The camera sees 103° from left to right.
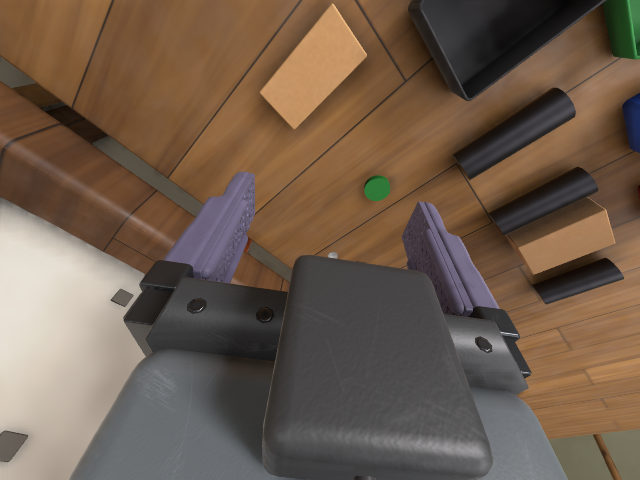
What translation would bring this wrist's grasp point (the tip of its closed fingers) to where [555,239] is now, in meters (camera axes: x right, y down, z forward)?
(0.343, 0.019, 0.226)

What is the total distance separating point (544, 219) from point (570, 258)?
7.9 cm

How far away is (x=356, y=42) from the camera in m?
0.279

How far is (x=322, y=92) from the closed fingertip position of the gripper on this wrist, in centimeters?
22.2

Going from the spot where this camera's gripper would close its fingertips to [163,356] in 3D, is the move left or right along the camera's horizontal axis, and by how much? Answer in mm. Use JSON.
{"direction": "left", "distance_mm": 43}

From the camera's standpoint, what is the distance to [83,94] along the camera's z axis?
34.4cm

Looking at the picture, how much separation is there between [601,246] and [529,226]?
0.328 feet

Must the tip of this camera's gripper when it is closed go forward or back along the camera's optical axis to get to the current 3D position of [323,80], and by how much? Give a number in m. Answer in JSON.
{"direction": "forward", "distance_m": 0.147}

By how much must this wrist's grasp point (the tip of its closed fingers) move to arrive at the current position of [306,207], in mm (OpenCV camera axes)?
(-31, -36, 284)

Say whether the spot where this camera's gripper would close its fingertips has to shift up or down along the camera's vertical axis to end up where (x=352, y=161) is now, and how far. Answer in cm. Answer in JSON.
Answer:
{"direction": "up", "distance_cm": 9.7}

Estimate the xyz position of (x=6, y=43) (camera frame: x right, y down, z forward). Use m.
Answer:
(-0.380, -0.238, 0.311)

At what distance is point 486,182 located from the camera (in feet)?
1.293

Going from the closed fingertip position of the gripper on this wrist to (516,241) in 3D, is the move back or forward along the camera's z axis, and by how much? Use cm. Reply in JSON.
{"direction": "forward", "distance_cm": 24.9}

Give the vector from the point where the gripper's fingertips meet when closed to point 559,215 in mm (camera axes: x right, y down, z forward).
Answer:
(350, -17, 227)

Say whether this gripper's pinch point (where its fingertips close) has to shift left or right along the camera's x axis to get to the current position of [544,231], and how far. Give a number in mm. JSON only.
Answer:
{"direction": "right", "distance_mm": 328}

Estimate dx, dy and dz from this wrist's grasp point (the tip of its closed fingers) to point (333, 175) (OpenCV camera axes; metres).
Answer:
(0.013, -0.080, 0.243)

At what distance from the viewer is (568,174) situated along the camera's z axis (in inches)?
14.15

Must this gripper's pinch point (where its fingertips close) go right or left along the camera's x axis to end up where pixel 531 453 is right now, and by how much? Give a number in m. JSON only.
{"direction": "right", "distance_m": 0.035}

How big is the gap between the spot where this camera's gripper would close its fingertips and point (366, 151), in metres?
0.249

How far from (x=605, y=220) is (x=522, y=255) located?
0.105 m
